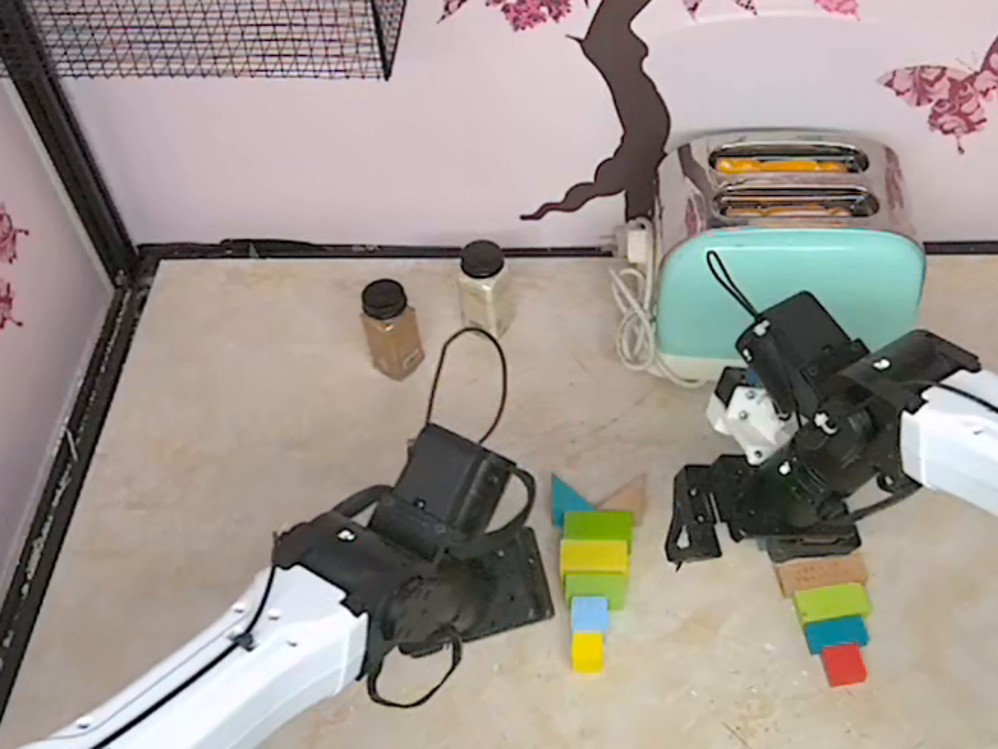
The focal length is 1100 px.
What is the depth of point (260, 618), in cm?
54.5
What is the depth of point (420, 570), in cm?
60.1
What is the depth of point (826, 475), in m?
0.730
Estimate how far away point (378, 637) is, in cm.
59.0
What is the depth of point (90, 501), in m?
1.041
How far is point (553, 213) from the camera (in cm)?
124.7
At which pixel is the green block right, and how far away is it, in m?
(811, 602), 0.960 m
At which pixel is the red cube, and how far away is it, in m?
(845, 666), 0.927 m
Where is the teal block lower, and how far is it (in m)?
(823, 634), 0.943 m
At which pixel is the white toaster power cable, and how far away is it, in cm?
(638, 331), 108.1 cm
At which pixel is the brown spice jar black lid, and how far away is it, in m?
(397, 353), 1.096 m
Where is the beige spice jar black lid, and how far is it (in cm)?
(486, 277), 109.6 cm
